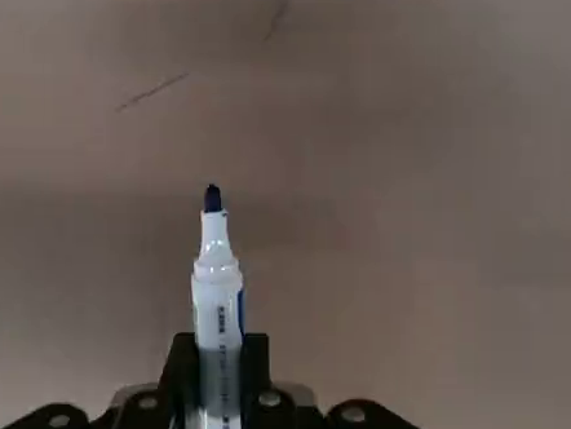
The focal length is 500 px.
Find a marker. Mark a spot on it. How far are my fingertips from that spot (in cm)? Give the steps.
Where the fingertips would meet: at (224, 354), depth ≈ 15.6 cm
Marker: at (217, 277), depth ≈ 13.7 cm
Ahead = object depth − fingertip depth = 13.7 − 15.6 = -1.9 cm
Right of the fingertips ≈ -0.1 cm
Down from the fingertips ≈ -2.8 cm
Total distance = √(ahead² + right² + down²) = √((-1.9)² + (-0.1)² + (-2.8)²) = 3.4 cm
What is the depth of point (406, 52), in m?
0.214
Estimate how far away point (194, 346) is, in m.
0.140
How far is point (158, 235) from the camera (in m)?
0.283
